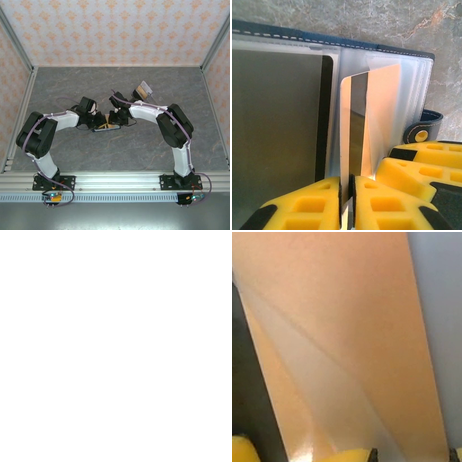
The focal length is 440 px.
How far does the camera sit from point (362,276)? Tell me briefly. Around 8.6 cm.
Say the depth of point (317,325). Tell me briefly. 9.4 cm or so.
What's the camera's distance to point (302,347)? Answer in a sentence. The depth is 9.7 cm.
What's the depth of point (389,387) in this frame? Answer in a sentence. The camera is 9.2 cm from point (389,387).
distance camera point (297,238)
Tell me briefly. Somewhere near 8.9 cm.
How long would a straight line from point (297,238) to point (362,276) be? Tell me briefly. Roughly 1.5 cm.
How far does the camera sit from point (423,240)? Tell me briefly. Depth: 7.9 cm.
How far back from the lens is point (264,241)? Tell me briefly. Approximately 9.2 cm.
